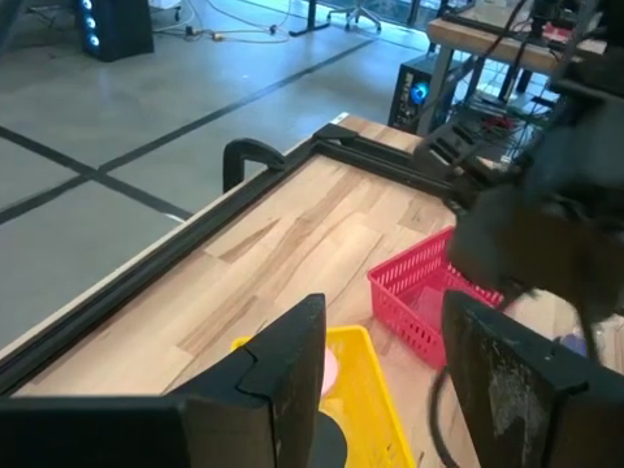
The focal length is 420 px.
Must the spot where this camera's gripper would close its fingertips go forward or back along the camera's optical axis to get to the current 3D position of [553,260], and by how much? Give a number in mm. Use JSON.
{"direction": "forward", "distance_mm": 76}

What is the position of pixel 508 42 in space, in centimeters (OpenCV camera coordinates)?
(75.4, -73.5, 154.6)

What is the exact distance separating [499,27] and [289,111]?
5.127ft

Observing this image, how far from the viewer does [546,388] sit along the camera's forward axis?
58mm

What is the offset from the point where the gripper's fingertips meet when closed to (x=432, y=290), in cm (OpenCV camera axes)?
(12.0, 4.5, 36.9)

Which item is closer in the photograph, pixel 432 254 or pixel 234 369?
pixel 234 369

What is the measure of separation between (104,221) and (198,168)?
567mm

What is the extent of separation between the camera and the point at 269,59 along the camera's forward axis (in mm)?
3726

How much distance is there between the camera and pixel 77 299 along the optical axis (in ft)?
1.36

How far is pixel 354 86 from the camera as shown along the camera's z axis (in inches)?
134.40

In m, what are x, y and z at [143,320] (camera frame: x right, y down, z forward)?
(-0.160, 0.083, 0.417)

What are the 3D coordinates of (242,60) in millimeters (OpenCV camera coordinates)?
(-578, -1463, 3619)

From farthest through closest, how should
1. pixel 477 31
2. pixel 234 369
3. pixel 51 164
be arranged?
pixel 51 164
pixel 477 31
pixel 234 369

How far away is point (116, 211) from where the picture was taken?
1.93m

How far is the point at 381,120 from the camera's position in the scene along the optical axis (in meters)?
2.98

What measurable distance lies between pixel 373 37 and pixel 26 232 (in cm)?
408.1

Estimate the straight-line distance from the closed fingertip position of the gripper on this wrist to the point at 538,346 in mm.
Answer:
43

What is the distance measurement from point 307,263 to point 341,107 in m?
2.74

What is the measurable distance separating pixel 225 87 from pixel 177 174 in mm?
1215

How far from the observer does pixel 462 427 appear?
0.35 metres

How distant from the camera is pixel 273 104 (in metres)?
2.98

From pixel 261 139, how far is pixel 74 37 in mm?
2213

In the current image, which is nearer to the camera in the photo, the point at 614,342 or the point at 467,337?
the point at 467,337

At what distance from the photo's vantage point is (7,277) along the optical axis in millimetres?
1576

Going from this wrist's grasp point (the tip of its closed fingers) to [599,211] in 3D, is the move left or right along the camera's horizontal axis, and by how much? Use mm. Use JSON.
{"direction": "right", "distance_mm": 96}

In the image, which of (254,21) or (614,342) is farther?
(254,21)

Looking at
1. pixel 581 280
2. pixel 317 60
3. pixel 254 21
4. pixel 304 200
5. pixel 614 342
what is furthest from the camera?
pixel 254 21
